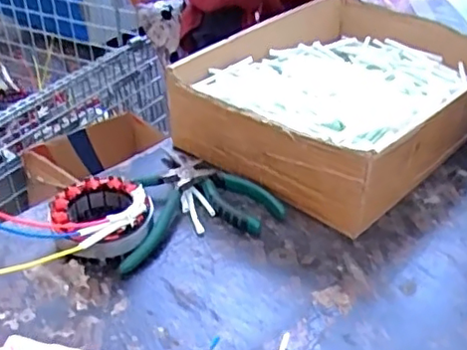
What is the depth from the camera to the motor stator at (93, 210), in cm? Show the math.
Edge pixels: (49, 217), (152, 217)
True size across the line of sight ≈ 9.1 cm
Apparent size = 152 - 49 = 103 px
Focal length ≈ 620 px
Distance = focal length * true size / apparent size = 620 * 9.1 / 103 = 54.8 cm
